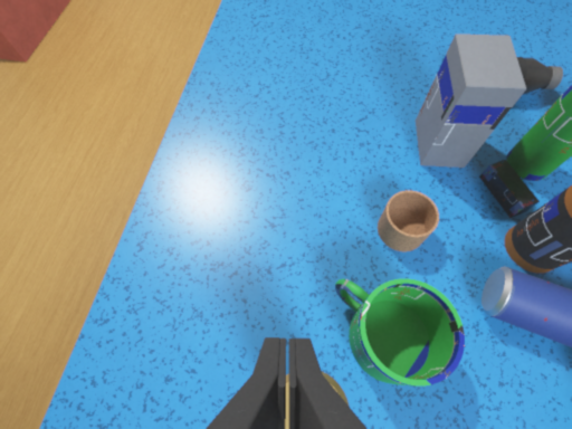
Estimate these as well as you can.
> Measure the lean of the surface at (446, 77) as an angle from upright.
0°
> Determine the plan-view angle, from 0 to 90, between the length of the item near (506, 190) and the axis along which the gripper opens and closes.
68°
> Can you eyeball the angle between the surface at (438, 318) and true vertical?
1°
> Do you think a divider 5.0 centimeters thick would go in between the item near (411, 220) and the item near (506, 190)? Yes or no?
yes
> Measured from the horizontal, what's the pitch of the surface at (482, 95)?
90°
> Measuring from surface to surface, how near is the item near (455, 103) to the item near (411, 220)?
7.0 centimeters
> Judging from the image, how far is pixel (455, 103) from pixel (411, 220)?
13.5 centimeters
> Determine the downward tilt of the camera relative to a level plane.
64°
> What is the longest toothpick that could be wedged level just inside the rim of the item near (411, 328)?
7.8 centimeters
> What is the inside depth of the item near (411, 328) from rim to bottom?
6.9 centimeters
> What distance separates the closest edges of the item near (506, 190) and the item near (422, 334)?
16.9 centimeters
